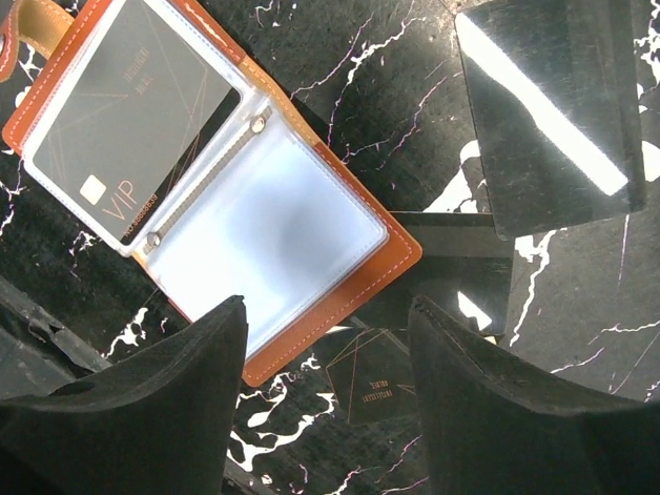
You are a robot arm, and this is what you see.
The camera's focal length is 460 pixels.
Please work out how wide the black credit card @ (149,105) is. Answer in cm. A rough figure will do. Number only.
5
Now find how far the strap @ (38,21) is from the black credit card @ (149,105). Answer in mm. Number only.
54
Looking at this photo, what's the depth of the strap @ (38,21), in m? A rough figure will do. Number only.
0.17
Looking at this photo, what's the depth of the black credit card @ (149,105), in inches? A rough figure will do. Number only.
7
